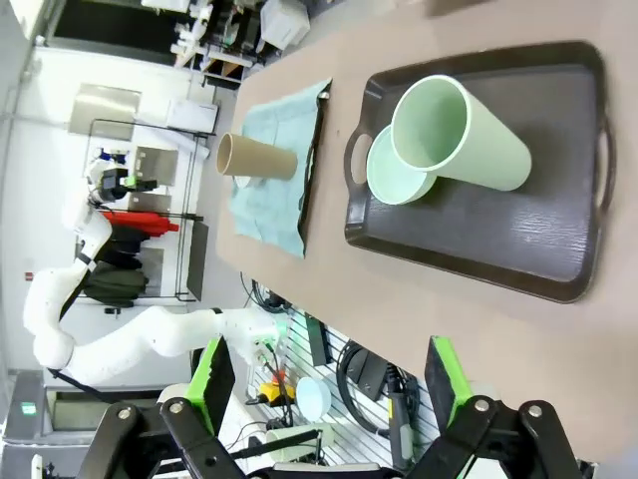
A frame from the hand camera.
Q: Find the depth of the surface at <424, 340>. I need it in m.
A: Estimated at 0.479 metres.
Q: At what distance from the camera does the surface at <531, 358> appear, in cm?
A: Depth: 34.9 centimetres.
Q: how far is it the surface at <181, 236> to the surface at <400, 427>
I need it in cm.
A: approx 409.9 centimetres
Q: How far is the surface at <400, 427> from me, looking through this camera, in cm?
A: Depth: 62.4 centimetres.
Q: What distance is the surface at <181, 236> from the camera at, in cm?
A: The depth is 422.8 centimetres.
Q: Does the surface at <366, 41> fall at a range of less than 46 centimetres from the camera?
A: No.
